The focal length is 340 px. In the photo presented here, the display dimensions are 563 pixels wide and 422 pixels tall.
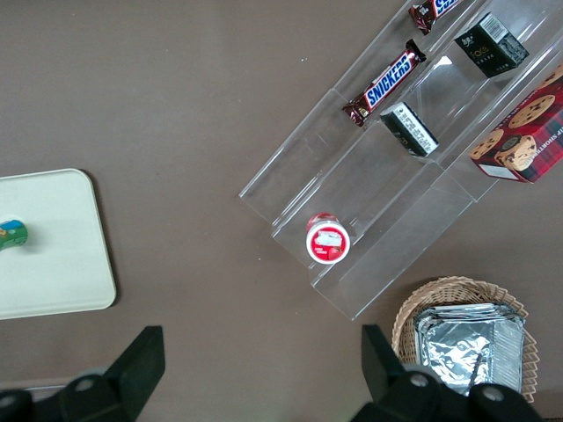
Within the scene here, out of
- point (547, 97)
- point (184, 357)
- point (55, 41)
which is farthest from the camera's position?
point (184, 357)

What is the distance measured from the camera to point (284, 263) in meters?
0.61

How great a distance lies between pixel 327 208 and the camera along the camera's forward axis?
20.42 inches

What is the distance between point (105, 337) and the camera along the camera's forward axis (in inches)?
25.83

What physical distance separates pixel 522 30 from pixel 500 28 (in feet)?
0.57

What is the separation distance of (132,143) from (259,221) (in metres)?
0.26

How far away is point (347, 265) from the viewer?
468 millimetres

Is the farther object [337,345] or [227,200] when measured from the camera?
[337,345]

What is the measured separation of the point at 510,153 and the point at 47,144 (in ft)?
2.30

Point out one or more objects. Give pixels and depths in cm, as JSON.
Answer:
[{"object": "tray", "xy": [53, 264], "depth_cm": 63.3}]

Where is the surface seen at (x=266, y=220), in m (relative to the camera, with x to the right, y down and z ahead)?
(-0.033, 0.015, 0.602)

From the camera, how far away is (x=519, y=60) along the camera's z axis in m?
0.40

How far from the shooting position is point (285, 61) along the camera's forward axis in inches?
21.78

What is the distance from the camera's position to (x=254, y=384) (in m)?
0.66

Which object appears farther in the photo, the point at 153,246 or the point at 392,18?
the point at 153,246

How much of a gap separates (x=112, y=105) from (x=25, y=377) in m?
0.57

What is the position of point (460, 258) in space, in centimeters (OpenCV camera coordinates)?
(31.1, 8.4, 59.9)

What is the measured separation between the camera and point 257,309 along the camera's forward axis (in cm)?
63.2
